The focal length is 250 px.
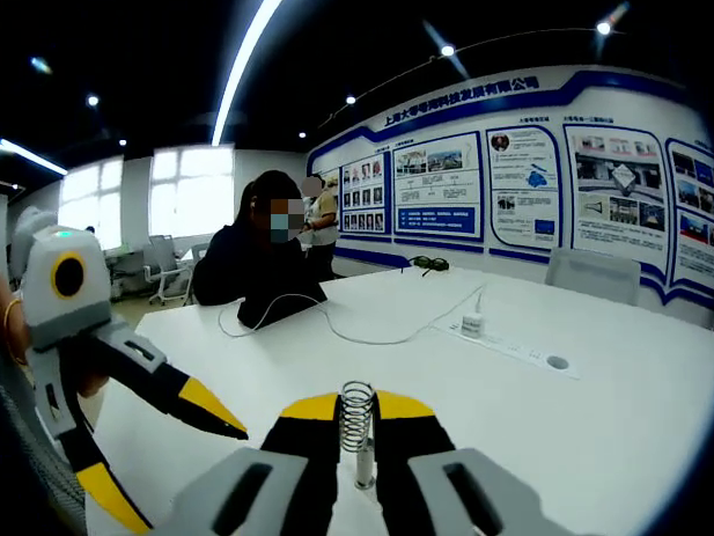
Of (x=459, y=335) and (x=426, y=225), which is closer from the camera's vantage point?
(x=459, y=335)

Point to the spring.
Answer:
(357, 423)

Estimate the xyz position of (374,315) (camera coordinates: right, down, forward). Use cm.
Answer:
(3.7, 10.0, 50.5)

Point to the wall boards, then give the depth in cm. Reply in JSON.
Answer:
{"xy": [529, 148], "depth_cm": 147.4}

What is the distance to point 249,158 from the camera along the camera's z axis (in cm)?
402.2

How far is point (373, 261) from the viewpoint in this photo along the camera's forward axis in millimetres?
3405

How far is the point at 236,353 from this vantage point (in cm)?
33.9

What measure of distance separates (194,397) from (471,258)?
2.393m

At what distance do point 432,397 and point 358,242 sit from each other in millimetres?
3424

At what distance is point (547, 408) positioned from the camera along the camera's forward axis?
18.0 centimetres

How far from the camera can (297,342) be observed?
1.278 feet

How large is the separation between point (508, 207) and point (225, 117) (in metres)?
3.568

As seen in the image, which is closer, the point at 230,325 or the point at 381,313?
the point at 230,325

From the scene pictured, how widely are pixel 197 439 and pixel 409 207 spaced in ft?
9.206

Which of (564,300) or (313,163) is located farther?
(313,163)

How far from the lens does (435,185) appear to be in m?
2.369

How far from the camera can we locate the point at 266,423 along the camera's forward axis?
0.202 m

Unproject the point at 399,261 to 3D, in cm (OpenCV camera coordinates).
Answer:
(52.9, -8.7, 298.5)

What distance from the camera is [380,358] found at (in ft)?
1.108
